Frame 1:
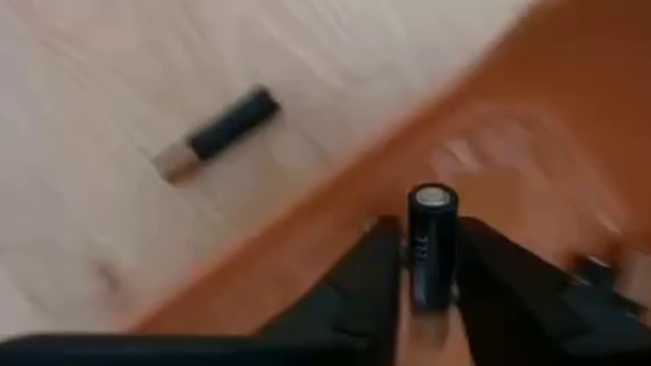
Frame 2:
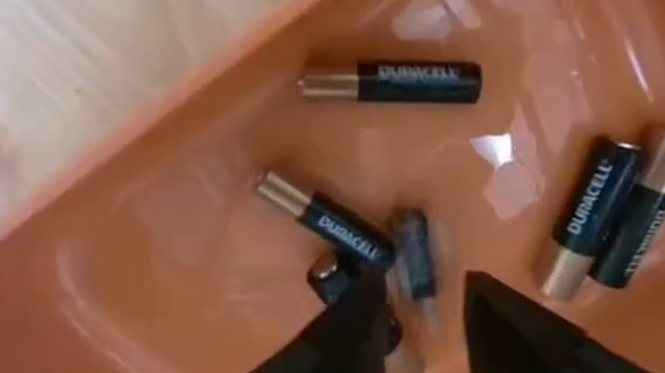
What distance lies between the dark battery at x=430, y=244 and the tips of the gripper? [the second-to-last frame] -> approx. 0.6 inches
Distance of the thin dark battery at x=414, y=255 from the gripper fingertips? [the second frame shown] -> approx. 1.3 inches
